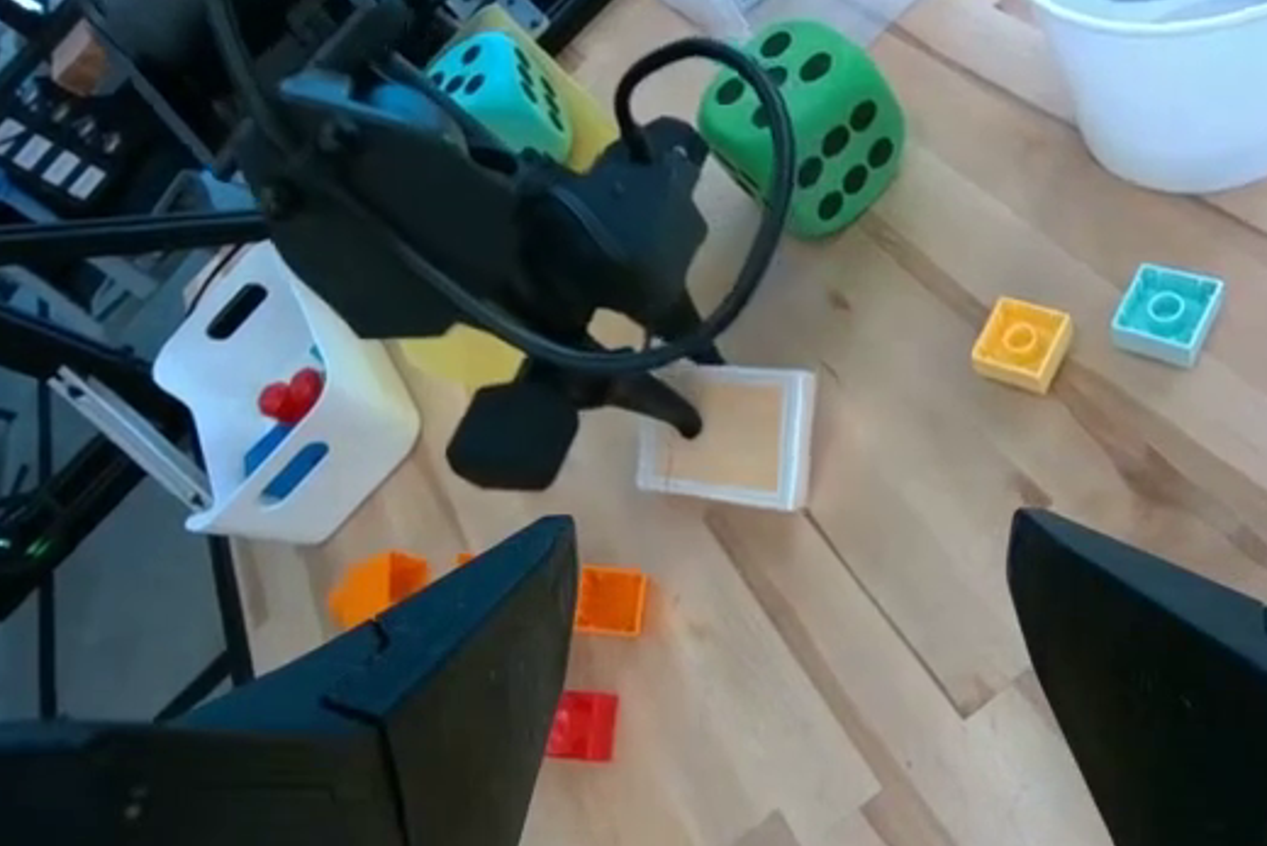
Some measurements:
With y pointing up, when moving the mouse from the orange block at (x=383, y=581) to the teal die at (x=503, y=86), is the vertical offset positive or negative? Positive
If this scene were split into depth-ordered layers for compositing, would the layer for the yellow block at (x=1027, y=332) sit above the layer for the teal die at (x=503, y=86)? Yes
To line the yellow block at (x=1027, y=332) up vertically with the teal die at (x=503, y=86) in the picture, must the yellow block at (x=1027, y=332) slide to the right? No
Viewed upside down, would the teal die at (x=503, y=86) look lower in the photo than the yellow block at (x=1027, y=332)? Yes
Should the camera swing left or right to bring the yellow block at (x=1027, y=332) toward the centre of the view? Right
